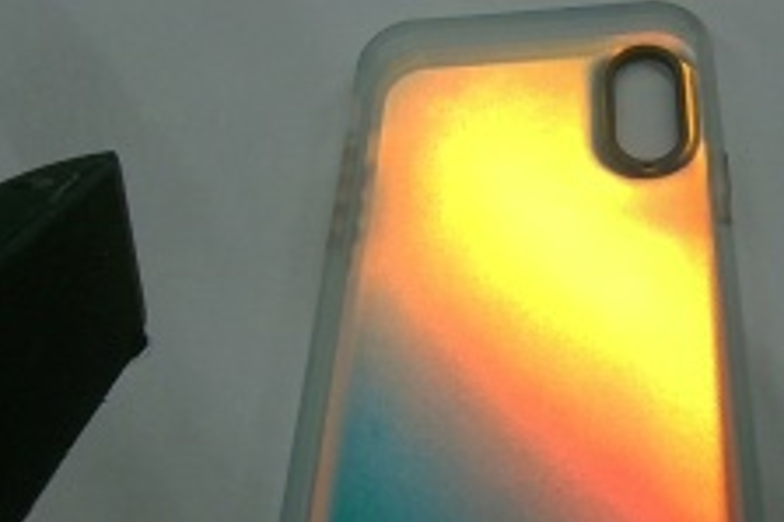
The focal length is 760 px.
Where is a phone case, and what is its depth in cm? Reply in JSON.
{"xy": [523, 464], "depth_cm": 12.6}
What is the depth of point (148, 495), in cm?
13.4
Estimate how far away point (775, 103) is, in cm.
15.2
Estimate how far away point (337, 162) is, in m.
0.164
